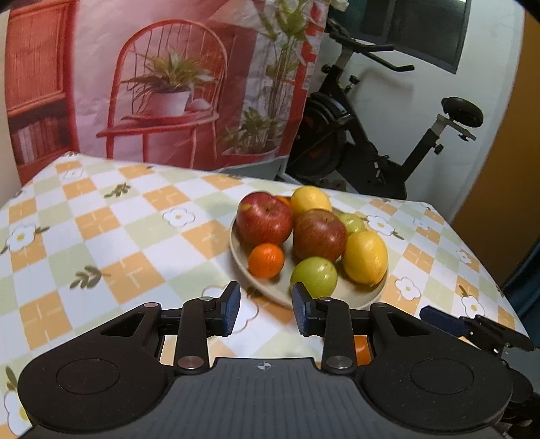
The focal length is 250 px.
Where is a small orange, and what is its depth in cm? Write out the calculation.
Pixel: (267, 258)
Opposite edges: (248, 260), (284, 260)
Span in the image = 284 − 248 = 36 px
Actual span ≈ 3.6 cm
Distance = focal length × actual span / span in the image = 250 × 3.6 / 36 = 25.0 cm
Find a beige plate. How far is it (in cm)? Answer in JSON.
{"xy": [358, 296], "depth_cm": 26.2}
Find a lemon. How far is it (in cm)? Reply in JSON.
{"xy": [364, 258], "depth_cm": 25.9}
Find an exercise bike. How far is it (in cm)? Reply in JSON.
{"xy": [321, 150], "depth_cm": 128.9}
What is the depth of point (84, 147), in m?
0.576
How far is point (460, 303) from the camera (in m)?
0.283
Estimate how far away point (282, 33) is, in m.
0.810
